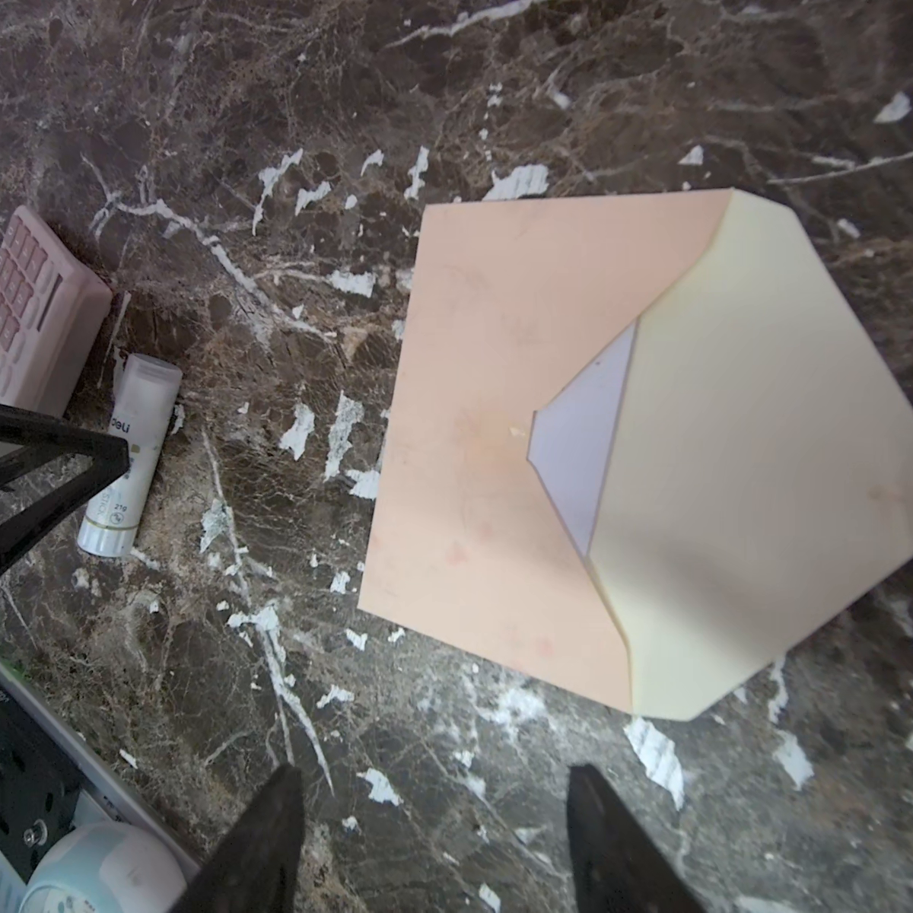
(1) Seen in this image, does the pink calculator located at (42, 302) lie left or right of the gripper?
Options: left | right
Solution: left
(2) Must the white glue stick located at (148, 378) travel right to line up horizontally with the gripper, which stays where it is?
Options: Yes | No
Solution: Yes
